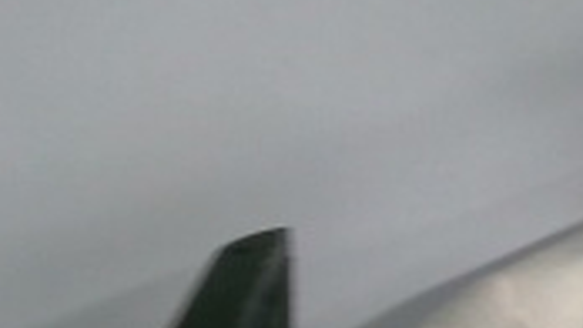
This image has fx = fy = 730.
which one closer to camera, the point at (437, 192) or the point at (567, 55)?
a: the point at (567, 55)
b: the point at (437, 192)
b: the point at (437, 192)
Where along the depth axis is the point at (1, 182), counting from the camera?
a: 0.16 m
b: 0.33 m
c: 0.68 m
a: 0.16 m
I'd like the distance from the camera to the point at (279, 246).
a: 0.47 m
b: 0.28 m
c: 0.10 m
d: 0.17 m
c: 0.10 m
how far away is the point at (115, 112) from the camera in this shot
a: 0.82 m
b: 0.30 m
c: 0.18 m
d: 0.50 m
c: 0.18 m
